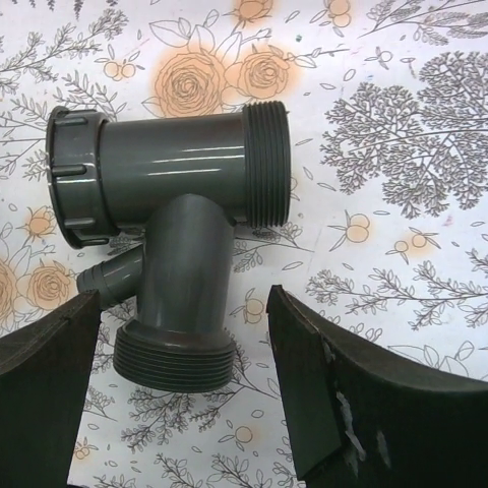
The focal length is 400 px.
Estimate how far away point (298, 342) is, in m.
0.109
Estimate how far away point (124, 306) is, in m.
0.228
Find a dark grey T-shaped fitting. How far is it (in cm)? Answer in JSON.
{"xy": [181, 178], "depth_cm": 17.1}
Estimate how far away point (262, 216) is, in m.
0.178
